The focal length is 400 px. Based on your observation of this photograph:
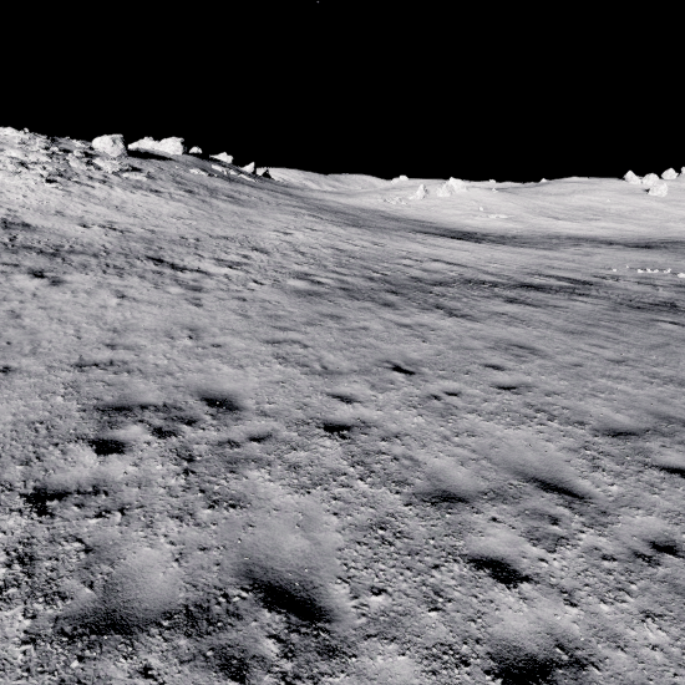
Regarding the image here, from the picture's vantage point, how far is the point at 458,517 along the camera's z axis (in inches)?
210

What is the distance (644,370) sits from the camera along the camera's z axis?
9977 millimetres

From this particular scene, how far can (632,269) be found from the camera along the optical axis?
24.4 meters

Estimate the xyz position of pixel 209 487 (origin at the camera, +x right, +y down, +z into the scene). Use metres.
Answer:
(-1.82, 1.99, 5.66)

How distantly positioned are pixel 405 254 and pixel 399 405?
17159mm

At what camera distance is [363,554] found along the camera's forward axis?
15.6 feet

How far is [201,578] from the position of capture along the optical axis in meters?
4.43

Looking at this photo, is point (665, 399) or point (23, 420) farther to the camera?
point (665, 399)

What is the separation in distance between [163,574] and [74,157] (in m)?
43.6

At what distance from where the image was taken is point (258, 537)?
16.2ft

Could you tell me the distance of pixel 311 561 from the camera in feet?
15.3

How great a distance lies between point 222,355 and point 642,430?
8.94 m

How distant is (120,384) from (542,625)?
7913 millimetres

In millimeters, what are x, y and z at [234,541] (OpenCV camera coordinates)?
(-1269, 2349, 4876)

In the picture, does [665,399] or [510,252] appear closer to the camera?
[665,399]

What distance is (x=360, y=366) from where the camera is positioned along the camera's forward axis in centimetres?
941

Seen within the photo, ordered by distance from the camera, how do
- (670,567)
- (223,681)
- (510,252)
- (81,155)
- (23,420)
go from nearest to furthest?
(223,681) → (670,567) → (23,420) → (510,252) → (81,155)

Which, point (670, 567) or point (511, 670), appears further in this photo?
point (670, 567)

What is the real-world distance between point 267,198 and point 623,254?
3436 centimetres

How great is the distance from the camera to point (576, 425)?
24.6 feet

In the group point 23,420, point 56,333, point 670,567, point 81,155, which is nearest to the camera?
point 670,567

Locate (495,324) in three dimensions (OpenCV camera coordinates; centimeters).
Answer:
(498, -61, 1275)

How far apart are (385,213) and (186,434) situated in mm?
52276
